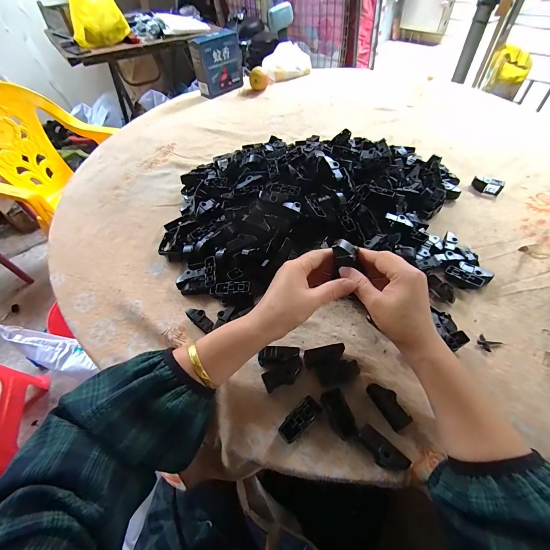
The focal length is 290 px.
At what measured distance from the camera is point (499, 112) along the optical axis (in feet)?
2.60

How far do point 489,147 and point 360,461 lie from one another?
2.418 feet

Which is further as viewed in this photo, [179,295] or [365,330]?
[179,295]

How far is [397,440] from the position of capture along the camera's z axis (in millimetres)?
297

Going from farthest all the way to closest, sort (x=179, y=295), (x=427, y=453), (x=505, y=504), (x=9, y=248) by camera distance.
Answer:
1. (x=9, y=248)
2. (x=179, y=295)
3. (x=427, y=453)
4. (x=505, y=504)

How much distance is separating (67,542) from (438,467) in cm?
31.2

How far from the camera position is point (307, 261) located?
1.028 feet

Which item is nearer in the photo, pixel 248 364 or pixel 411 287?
pixel 411 287

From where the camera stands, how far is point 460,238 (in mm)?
477

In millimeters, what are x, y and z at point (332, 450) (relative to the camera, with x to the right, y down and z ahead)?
(58, 178, 292)

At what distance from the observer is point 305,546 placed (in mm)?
450

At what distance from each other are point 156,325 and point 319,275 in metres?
0.22

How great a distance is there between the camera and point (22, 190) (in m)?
1.21

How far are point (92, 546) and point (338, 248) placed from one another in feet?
1.05

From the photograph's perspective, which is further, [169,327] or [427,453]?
[169,327]

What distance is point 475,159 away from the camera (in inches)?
24.98

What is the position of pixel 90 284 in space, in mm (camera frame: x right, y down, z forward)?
(-283, 15, 443)

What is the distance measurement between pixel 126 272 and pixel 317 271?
306 mm

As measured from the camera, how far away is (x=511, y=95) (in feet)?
6.31

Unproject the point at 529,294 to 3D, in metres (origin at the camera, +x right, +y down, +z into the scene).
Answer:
(0.355, 0.027, 0.403)

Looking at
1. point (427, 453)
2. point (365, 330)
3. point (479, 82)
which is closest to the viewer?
point (427, 453)

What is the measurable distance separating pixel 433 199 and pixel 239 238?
0.34m

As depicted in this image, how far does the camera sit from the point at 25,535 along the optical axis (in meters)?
0.19
